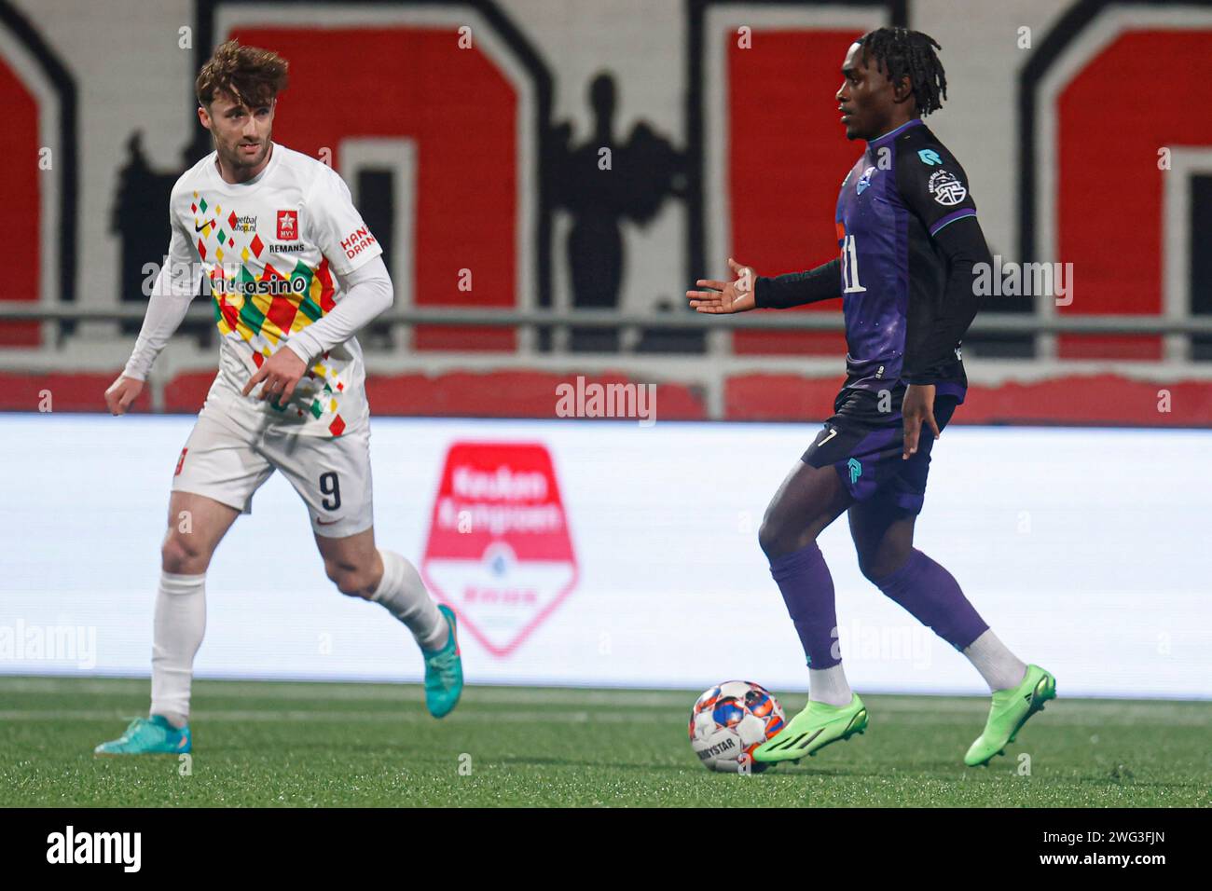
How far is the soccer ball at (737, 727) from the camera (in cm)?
943.7
